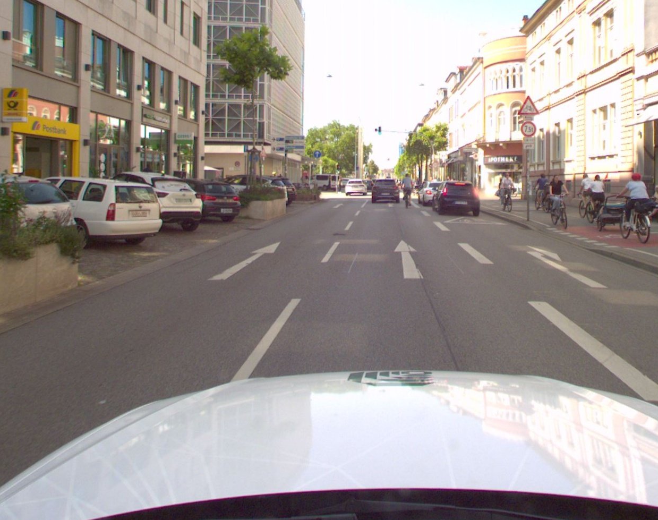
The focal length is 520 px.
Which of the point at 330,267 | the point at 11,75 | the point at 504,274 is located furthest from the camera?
the point at 11,75

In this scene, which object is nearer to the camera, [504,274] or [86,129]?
[504,274]

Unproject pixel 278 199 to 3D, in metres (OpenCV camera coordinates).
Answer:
(-2.06, -2.58, 22.18)

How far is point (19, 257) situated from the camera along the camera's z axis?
264 inches

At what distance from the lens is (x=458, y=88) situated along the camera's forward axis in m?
64.1

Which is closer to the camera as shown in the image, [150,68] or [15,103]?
[15,103]

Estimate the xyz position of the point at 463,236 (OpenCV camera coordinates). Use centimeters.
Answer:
(372, -64, 1387)

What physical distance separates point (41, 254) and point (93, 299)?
2.83ft

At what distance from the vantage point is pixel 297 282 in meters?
7.93

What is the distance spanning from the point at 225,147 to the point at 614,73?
39.6 metres

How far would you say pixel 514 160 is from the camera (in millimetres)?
46275

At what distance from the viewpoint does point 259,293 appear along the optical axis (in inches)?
283

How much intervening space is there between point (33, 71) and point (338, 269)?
17299mm

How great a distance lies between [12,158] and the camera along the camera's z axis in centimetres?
1948

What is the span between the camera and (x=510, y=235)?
14.5 meters

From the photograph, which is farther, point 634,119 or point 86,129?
point 86,129

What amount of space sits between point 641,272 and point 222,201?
41.8 feet

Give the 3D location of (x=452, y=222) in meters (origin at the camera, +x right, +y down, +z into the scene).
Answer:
(4.44, -1.30, 18.02)

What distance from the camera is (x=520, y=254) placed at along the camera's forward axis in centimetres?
1064

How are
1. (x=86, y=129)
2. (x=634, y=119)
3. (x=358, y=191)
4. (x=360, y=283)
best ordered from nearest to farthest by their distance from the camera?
1. (x=360, y=283)
2. (x=634, y=119)
3. (x=86, y=129)
4. (x=358, y=191)

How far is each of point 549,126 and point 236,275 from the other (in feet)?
88.2

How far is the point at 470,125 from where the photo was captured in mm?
58204

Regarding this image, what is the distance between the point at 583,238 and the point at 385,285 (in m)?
8.74
